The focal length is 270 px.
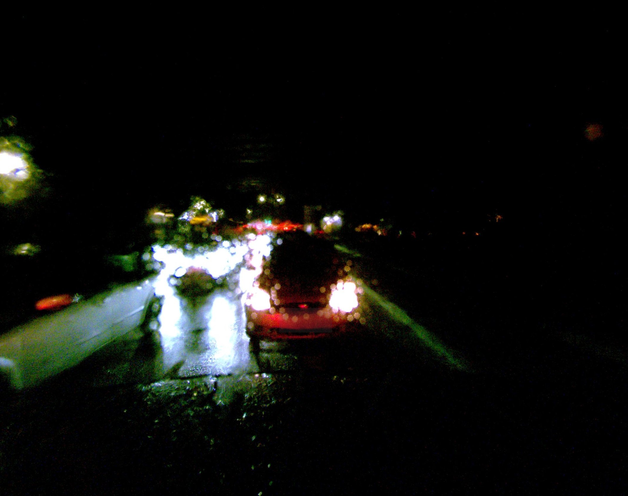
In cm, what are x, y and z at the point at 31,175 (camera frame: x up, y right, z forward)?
(322, -1259, 1132)

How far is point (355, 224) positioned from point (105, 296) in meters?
72.8

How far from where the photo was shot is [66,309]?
2.57m

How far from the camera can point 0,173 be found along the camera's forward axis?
10041 mm

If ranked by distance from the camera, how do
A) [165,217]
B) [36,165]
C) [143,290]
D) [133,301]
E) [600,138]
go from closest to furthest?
[600,138] < [133,301] < [143,290] < [36,165] < [165,217]

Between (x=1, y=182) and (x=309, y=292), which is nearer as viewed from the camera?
(x=309, y=292)

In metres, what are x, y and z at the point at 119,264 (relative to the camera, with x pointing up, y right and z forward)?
(-0.23, -2.87, 3.87)

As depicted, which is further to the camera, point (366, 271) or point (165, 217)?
point (165, 217)

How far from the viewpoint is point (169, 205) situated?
24.2 m

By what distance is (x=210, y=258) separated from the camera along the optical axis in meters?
8.18

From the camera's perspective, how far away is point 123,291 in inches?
142

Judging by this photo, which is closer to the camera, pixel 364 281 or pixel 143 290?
pixel 143 290

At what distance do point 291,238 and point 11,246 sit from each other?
11591mm

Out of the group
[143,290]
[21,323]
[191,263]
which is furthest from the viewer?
[191,263]

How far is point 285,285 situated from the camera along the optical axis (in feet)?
13.4

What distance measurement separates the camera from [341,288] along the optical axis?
4077 mm

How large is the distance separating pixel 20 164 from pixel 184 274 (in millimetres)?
12453

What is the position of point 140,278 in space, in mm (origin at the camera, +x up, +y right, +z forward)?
(-480, -2734, 4155)

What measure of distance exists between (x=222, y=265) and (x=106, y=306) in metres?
5.04

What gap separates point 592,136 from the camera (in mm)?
2882

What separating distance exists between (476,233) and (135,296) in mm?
51318

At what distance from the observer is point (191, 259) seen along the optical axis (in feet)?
26.1

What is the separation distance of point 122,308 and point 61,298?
756 mm
